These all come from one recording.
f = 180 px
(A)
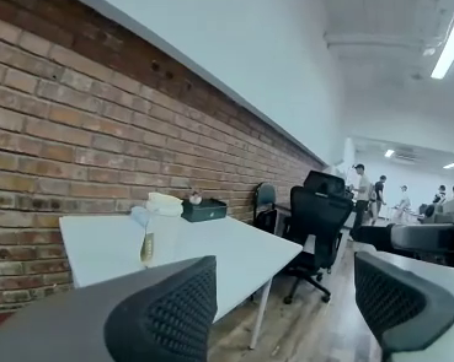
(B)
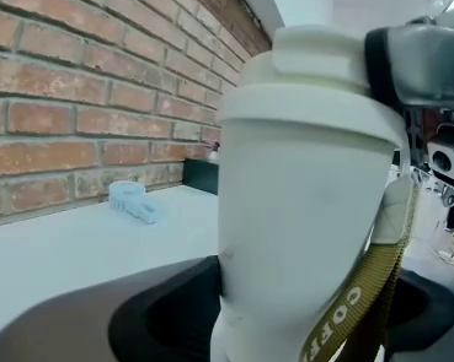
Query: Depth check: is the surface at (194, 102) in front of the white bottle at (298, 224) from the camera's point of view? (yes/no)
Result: no
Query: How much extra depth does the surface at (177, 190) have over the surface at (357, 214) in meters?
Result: 0.46
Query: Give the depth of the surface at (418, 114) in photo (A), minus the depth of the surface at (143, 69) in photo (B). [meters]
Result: 1.52
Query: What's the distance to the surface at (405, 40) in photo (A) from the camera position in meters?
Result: 0.97
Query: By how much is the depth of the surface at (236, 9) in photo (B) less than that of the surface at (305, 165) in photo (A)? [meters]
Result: 1.79
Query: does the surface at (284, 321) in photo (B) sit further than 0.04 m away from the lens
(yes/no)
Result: yes
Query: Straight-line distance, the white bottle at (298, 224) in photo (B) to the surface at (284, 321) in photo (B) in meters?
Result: 0.05
